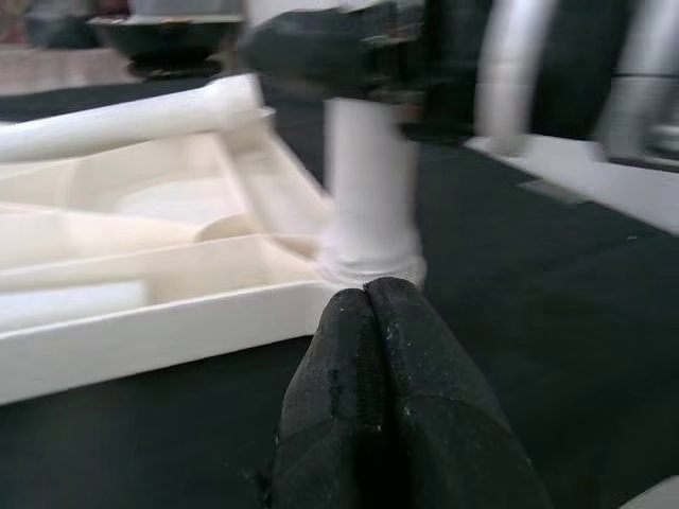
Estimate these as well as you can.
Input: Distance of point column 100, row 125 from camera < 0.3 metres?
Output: no
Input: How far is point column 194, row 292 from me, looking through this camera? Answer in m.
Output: Maybe 0.236 metres.
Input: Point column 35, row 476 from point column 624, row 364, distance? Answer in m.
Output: That's roughly 0.271 metres.
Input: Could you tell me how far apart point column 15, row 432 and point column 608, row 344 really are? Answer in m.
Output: Approximately 0.288 metres.
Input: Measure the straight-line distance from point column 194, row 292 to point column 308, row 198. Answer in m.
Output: approx 0.133 metres
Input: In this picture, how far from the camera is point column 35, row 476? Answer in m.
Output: About 0.163 metres from the camera.
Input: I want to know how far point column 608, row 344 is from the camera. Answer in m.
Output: Its depth is about 0.233 metres.
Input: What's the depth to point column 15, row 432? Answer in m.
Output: The depth is 0.178 metres.
